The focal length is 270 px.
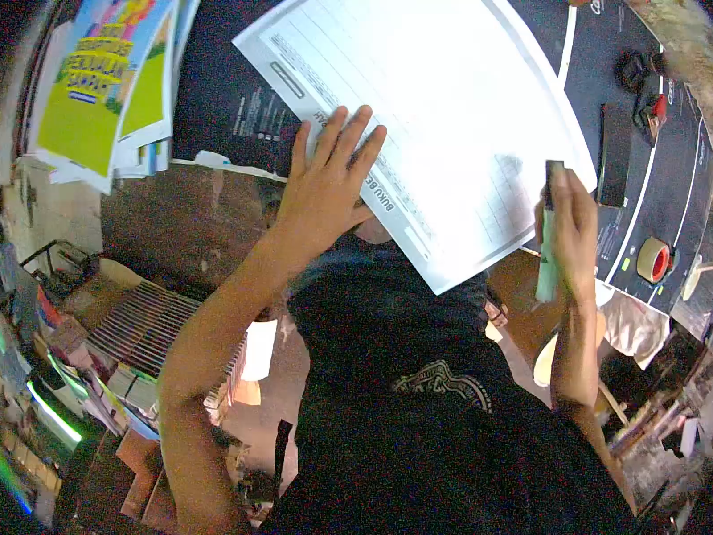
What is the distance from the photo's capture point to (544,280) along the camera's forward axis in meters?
0.27

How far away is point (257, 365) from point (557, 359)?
161.4 centimetres

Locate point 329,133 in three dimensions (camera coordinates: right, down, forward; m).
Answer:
(-0.030, -0.142, 0.265)

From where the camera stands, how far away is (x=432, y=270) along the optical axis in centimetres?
35.2

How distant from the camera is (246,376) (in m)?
1.65

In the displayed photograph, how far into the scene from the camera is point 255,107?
261 mm

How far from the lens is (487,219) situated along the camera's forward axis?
0.31m

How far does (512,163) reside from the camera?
0.28 meters

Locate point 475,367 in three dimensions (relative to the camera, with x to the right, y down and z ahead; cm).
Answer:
(16.6, 14.1, 33.9)

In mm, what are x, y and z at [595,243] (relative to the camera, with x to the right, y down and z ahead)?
(243, -24, 199)

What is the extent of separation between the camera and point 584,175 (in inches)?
11.12

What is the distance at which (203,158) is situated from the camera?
11.20 inches

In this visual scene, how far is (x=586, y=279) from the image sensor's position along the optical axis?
0.20 meters
